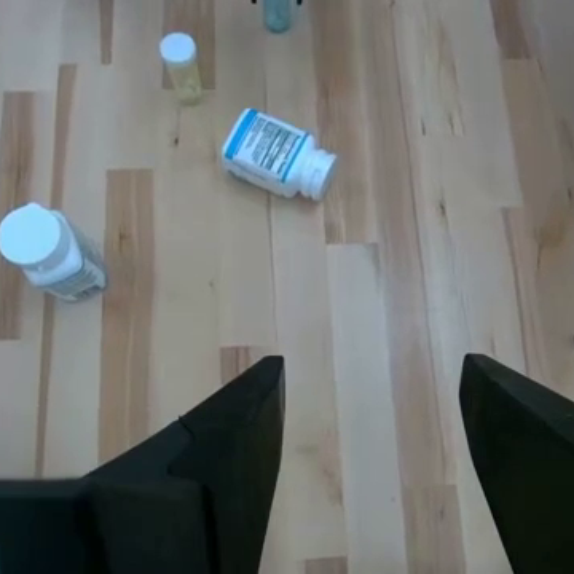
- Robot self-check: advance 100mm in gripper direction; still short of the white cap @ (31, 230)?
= yes
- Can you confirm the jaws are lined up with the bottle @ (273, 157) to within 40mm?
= no
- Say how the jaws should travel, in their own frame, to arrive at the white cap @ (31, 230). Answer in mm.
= left by 200 / down by 23 / forward by 222
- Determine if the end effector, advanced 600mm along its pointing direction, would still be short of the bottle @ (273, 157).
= no
